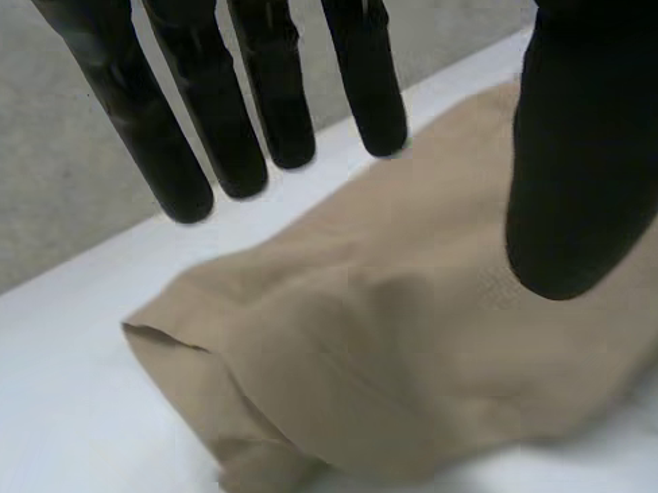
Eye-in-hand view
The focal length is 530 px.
The z-distance from the camera to the point at (538, 473) is 19.3cm.
In camera coordinates, the point at (615, 451) has a depth of 18.8cm.
The point at (434, 38) lies at roughly 87.2cm from the camera.
